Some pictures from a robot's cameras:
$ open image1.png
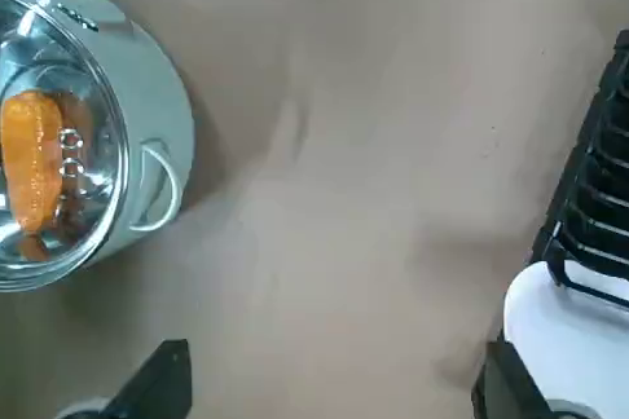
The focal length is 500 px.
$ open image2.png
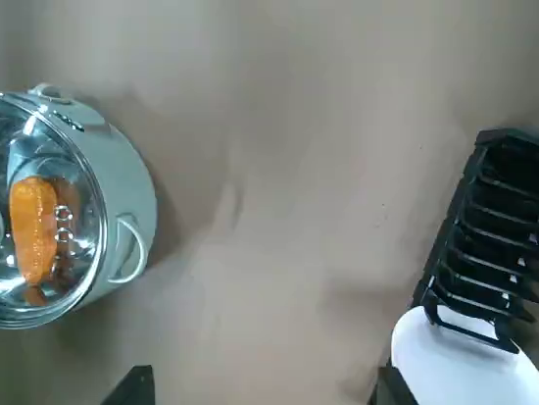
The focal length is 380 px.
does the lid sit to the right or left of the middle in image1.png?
left
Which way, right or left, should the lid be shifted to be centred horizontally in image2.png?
right
